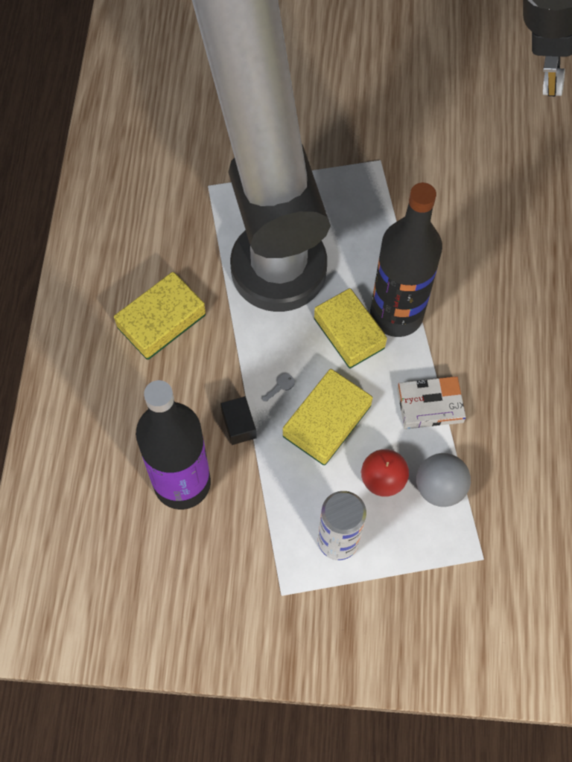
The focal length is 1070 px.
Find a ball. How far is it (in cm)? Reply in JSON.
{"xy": [443, 480], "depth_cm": 133.5}
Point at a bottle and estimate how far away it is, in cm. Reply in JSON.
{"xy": [407, 266], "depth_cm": 131.4}
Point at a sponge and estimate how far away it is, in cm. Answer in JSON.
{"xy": [160, 315], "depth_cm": 146.2}
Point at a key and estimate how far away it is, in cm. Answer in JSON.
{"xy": [281, 385], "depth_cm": 145.5}
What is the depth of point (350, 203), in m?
1.57
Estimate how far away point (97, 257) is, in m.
1.54
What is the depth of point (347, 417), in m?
1.41
